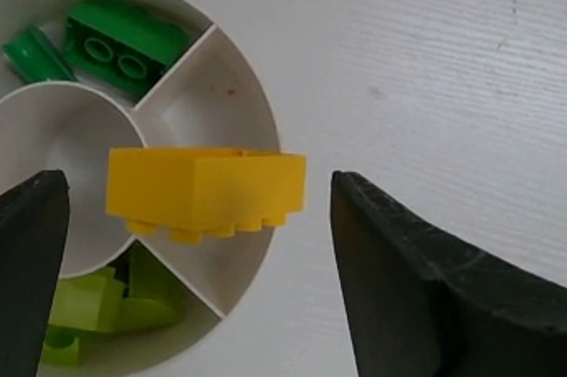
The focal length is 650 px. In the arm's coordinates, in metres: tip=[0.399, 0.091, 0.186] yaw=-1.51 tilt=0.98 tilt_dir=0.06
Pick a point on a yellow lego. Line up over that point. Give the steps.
Yellow lego: at (194, 194)
Where the gripper would land: (198, 182)
Error right in the picture ≈ -0.001 m
Error up in the picture ≈ -0.003 m
Picture right, in the arm's axes = (cos(yaw), sin(yaw)) = (cos(-1.51), sin(-1.51)) = (0.061, -0.998)
Picture up, in the arm's axes = (-sin(yaw), cos(yaw)) = (0.998, 0.061)
Move = error right × picture right + error up × picture up = -0.001 × (0.061, -0.998) + (-0.003) × (0.998, 0.061) = (-0.003, 0.001) m
Target = tip + move = (0.399, 0.091) + (-0.003, 0.001) = (0.396, 0.092) m
Distance to move = √((-0.003)² + 0.001²) = 0.003 m
Lined up before moving (within 0.02 m)? 0.003 < 0.02, so yes
